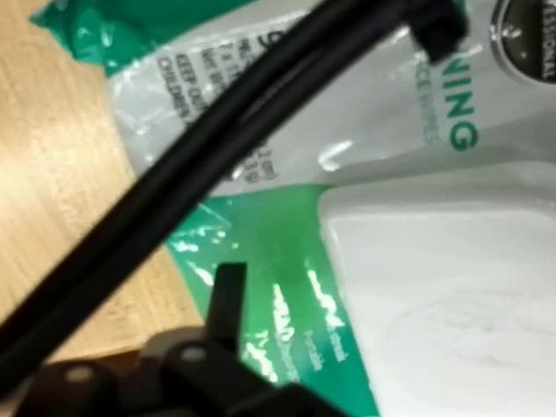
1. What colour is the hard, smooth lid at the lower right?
The lid is white.
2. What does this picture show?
A plastic packet of wipes with a hard lid lies on a wooden surface, partly hidden by black cable-like parts and dark mechanical pieces in the foreground.
3. Could you tell me how far apart the green wipes packet at (362, 144) and the spot at pixel (97, 61) really are? Give it in centimetres. No need to be exact.
6 centimeters
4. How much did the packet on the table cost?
The photo doesn't show a price, so I can't tell.
5. Along the viewing direction, how far away is the spot at pixel (236, 406)? Give it in centimetres. No need to be exact.
10 centimeters
6. Give the depth of the green wipes packet at (362, 144) relative to the camera. Give it in centimetres. No need to be exact.
15 centimeters
7. Next, the distance between the spot at pixel (329, 341) and the spot at pixel (236, 406). Give it in centimetres. No need to be exact.
9 centimeters
